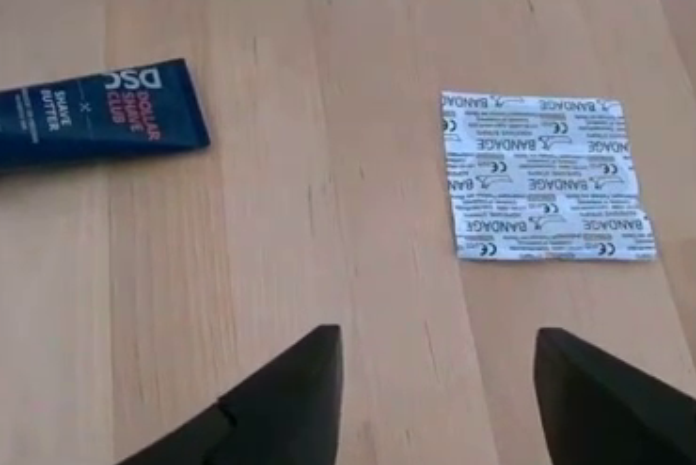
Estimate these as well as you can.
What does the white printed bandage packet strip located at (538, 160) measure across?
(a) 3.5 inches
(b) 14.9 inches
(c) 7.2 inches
a
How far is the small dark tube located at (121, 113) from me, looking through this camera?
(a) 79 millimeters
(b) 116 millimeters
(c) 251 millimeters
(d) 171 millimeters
c
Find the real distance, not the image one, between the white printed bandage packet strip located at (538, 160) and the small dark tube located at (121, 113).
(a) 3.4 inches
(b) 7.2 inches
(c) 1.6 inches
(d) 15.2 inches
b
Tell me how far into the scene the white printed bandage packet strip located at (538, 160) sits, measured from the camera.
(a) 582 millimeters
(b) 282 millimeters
b
